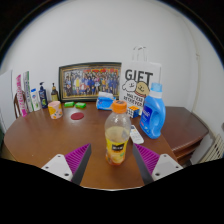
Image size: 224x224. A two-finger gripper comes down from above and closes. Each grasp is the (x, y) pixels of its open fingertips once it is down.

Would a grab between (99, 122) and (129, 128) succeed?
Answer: No

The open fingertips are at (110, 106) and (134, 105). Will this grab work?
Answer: No

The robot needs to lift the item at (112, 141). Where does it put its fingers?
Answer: [[105, 116], [132, 118]]

